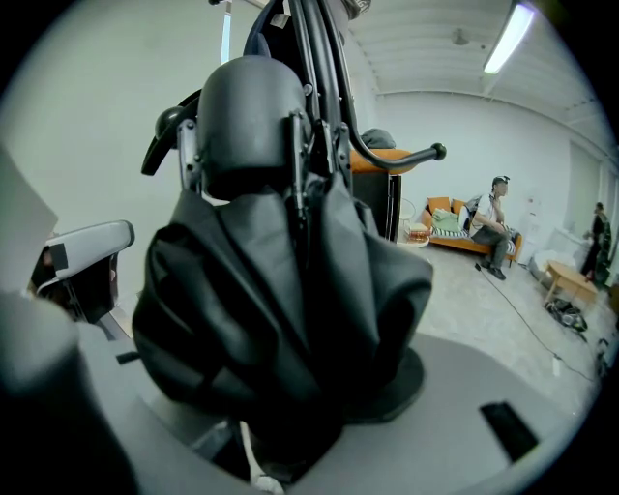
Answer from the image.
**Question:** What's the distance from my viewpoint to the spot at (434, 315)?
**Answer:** The spot at (434, 315) sits about 0.878 m away.

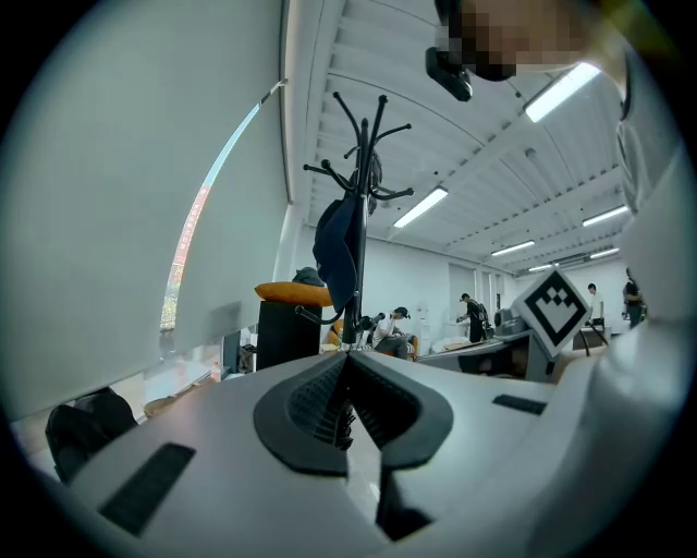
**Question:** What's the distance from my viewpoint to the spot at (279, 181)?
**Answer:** The spot at (279, 181) sits about 1.566 m away.

